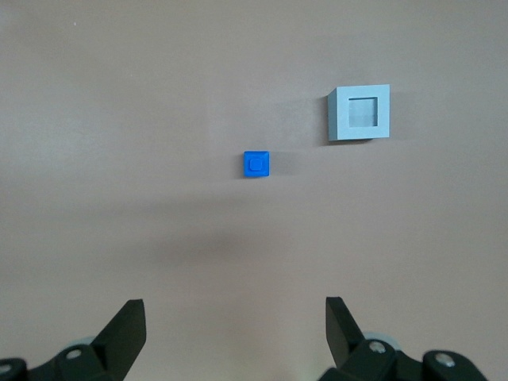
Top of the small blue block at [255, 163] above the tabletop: 72 millimeters.
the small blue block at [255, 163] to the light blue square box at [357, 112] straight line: 199 millimeters.
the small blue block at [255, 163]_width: 45 millimeters.
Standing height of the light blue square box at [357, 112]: 78 millimeters.
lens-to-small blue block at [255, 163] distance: 551 millimeters.
